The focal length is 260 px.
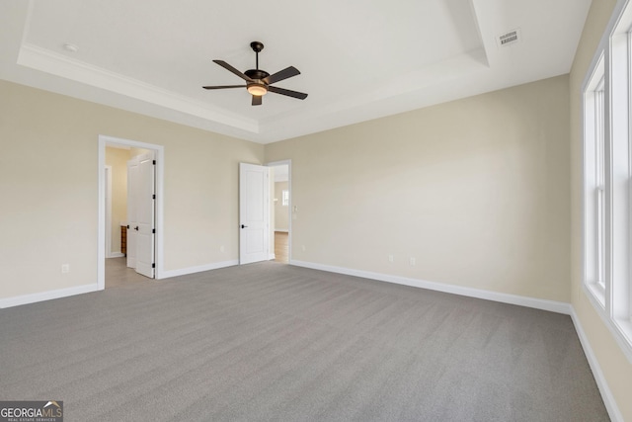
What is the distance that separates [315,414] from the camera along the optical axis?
1.64 meters

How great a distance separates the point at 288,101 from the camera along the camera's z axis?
4.59 meters

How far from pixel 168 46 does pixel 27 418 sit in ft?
11.5

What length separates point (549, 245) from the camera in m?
3.30

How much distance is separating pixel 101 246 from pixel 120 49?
287cm

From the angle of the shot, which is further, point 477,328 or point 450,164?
point 450,164

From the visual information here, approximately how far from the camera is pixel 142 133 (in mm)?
4629

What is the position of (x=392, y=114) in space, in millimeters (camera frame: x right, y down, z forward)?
(1328, -1680, 4594)

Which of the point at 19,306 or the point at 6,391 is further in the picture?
the point at 19,306

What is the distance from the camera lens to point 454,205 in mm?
3984

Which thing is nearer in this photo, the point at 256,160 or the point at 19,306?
the point at 19,306

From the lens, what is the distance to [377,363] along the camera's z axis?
86.2 inches

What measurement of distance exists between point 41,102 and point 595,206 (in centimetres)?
659

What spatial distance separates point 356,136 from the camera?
16.7ft

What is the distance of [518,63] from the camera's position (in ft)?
9.93

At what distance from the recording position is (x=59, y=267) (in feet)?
12.5

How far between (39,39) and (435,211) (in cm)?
545

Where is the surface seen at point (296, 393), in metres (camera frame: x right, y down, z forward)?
(-0.13, 1.26, 1.83)

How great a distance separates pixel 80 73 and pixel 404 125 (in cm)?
469

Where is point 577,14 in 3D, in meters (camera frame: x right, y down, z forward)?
(2.28, -1.71, 2.31)

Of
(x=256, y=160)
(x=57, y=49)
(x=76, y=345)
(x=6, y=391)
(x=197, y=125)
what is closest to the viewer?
(x=6, y=391)

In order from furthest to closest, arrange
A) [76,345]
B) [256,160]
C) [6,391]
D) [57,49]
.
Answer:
[256,160] → [57,49] → [76,345] → [6,391]

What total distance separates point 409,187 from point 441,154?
70cm
